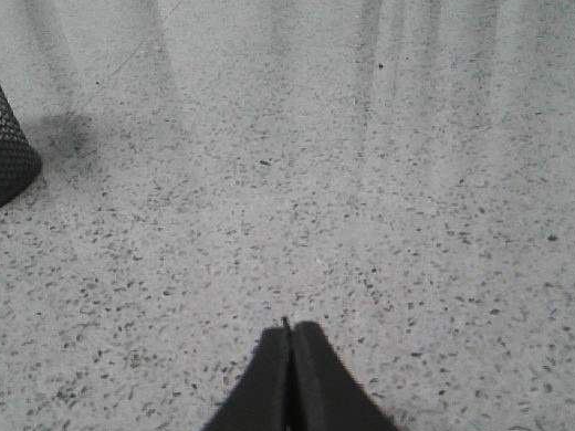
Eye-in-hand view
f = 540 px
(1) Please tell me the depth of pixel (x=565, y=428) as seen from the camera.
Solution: It's roughly 14.0 centimeters from the lens.
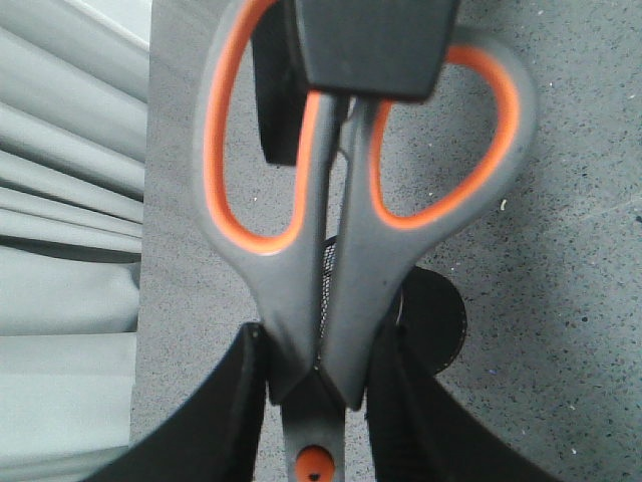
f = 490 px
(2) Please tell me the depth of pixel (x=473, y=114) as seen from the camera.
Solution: It's roughly 40.9 centimeters from the lens.
